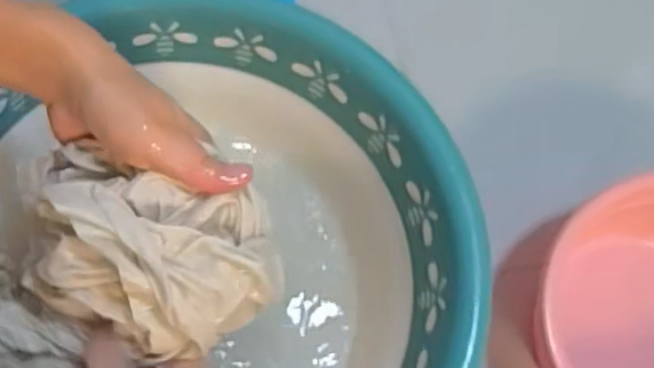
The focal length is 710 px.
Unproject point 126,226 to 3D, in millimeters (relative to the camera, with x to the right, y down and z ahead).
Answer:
(-100, 20, 347)

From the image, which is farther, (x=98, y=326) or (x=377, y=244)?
(x=377, y=244)

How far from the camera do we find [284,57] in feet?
1.698

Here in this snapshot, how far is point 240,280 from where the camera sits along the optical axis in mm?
374

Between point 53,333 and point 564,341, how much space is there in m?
0.596

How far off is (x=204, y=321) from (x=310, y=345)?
0.180 meters

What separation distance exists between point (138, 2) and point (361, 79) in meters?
0.159

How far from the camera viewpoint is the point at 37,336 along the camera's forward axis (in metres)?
0.399

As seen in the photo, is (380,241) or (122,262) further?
(380,241)

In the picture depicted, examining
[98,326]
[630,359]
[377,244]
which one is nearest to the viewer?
[98,326]

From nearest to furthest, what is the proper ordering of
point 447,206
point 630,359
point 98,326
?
point 98,326, point 447,206, point 630,359

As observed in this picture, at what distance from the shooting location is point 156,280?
34.9cm

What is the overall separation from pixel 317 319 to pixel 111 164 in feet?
0.755

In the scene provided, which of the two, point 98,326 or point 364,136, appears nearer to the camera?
point 98,326

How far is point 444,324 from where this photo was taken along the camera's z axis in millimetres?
467

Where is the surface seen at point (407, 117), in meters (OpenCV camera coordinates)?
(0.048, -0.041, 0.493)

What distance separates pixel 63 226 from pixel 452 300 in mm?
246

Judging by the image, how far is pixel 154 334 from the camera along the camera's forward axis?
365mm

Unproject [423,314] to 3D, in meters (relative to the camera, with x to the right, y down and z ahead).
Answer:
(0.061, 0.086, 0.485)

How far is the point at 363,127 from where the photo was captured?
1.709 ft

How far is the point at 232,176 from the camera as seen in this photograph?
373 mm

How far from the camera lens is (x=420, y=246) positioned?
498 mm

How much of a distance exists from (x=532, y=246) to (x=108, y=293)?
0.653m
